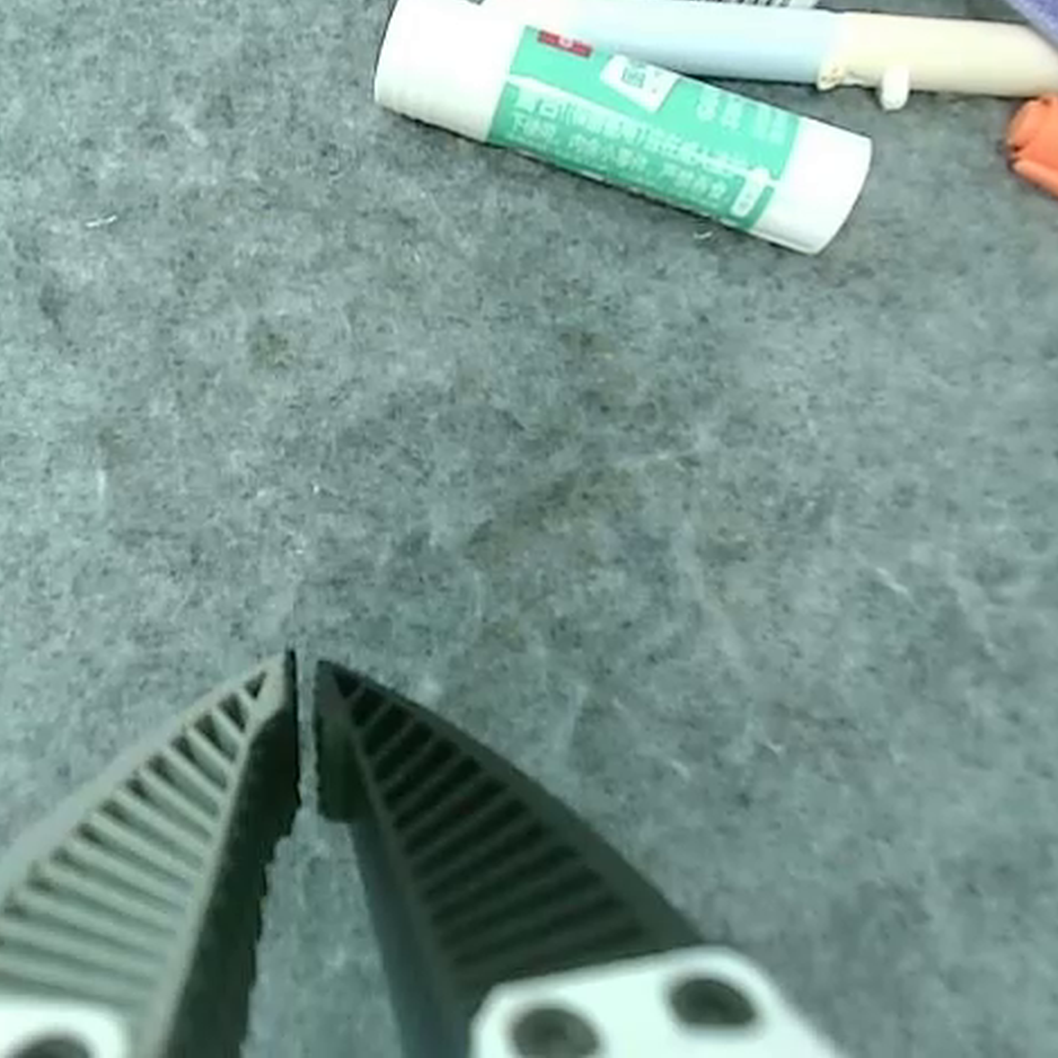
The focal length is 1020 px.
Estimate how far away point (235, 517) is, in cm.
15.8
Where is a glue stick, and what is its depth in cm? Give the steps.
Location: (619, 116)
Edges: (385, 41), (854, 202)
Size in pixels = √((854 - 385)² + (202 - 41)²) = 496 px
True size ≈ 8.1 cm
Depth = focal length · true size / size in pixels = 1020 · 8.1 / 496 = 16.7 cm
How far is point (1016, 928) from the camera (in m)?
0.15
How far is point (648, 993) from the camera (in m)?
0.07
